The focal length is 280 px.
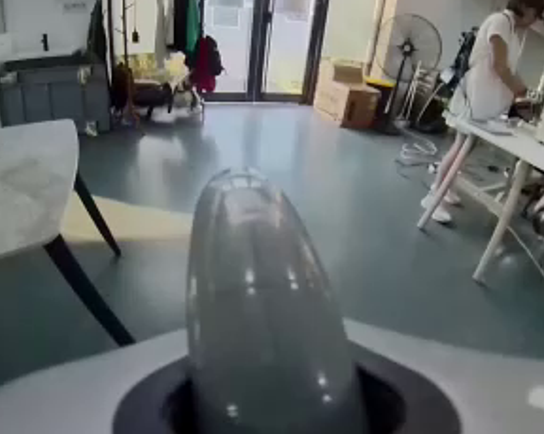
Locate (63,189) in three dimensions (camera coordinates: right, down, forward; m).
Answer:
(-0.400, -0.043, 0.470)

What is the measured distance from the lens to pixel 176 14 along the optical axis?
1931 mm

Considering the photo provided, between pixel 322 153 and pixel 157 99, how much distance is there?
159.2cm

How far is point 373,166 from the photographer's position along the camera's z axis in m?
2.161

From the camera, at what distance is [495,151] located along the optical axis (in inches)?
115.87

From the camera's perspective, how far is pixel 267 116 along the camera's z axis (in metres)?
2.830

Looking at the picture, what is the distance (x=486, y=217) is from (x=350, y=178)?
1.023 meters

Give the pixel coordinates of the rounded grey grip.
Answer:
[261, 321]

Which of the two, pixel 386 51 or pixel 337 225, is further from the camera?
pixel 386 51

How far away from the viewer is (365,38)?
303.7cm

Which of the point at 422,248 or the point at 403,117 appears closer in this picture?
the point at 422,248

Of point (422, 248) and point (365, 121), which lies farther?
point (365, 121)

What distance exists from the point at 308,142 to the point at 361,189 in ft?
2.509

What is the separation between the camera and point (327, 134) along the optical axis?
2.591 metres

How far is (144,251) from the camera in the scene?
1.212 m

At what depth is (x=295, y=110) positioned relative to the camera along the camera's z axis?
3096mm

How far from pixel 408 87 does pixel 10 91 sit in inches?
158.92

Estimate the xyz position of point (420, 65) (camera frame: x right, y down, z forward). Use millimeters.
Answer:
(1725, -1700, 2766)
